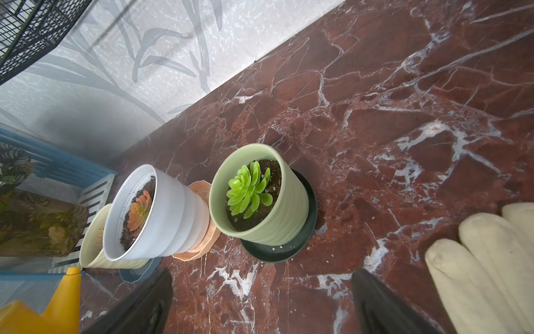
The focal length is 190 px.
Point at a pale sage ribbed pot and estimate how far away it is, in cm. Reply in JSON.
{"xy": [284, 220], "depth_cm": 19.9}
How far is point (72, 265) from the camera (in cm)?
51.9
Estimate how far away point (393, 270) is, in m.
0.19
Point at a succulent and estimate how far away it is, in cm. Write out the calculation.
Location: (245, 193)
Edges: (246, 166), (251, 215)
Size in pixels = sqrt((251 - 246)**2 + (215 - 166)**2) = 49 px
Physical size ~ 5.5 cm
Depth = focal length * physical size / size in pixels = 190 * 5.5 / 49 = 21.3 cm
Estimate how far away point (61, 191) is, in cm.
66.1
